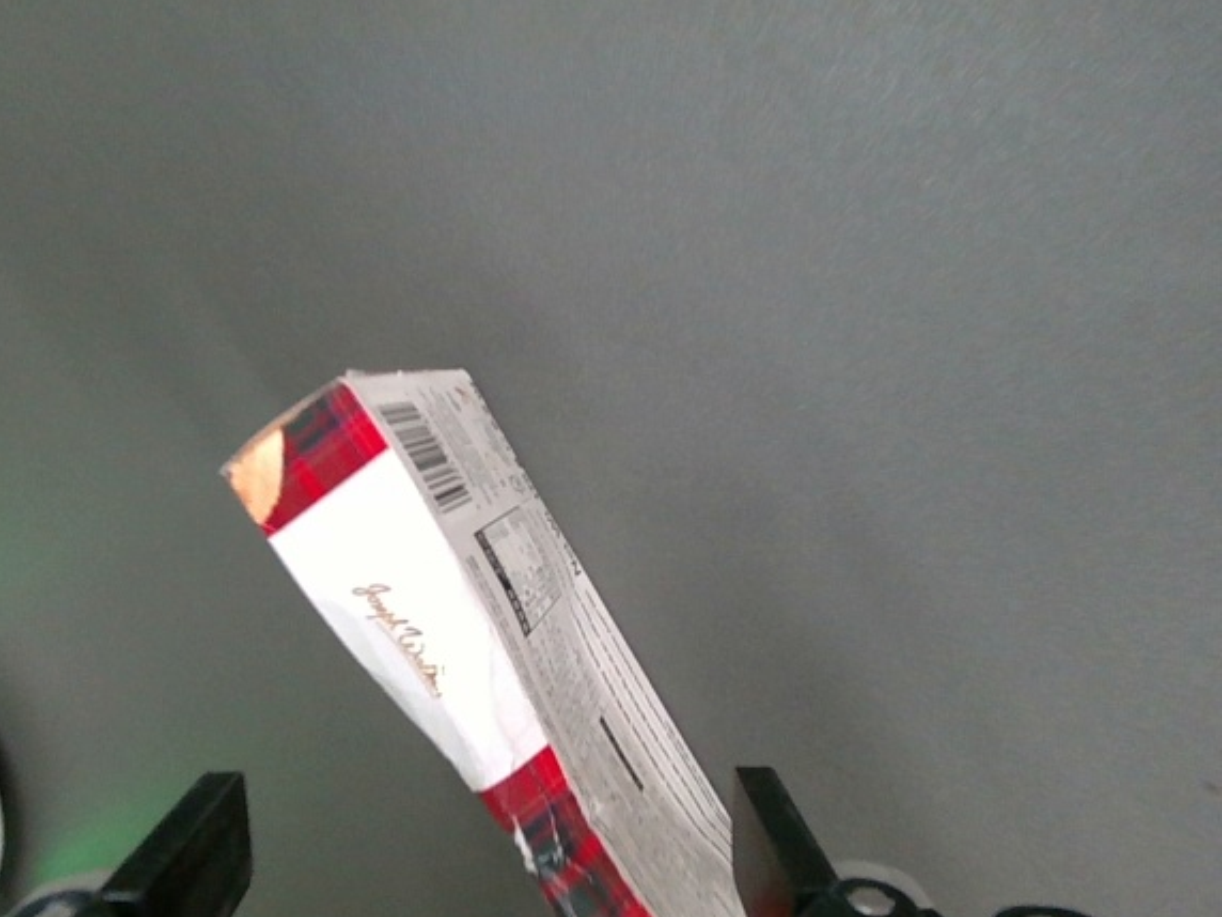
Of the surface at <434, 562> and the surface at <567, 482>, the surface at <434, 562> is higher.
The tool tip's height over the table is 0.101 meters.
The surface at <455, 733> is 0.085 meters above the table.
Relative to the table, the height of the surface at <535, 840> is 0.084 meters.
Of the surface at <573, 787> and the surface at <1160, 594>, the surface at <573, 787> is higher.
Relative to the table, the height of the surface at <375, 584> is 0.086 meters.
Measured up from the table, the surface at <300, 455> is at 0.086 meters.
